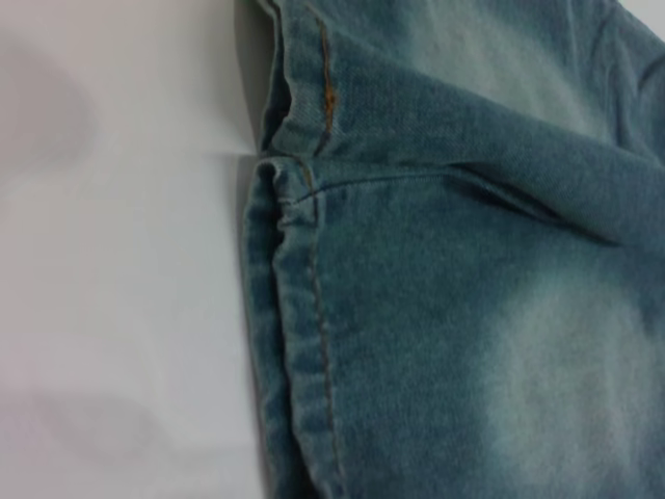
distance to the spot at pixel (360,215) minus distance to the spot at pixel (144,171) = 46 millimetres
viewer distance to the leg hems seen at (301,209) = 200 millimetres
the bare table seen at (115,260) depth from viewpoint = 171 millimetres
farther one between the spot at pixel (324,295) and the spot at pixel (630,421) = the spot at pixel (630,421)
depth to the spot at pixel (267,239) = 200 millimetres
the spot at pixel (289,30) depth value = 194 millimetres
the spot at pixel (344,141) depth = 208 millimetres
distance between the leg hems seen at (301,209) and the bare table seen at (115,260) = 59 millimetres
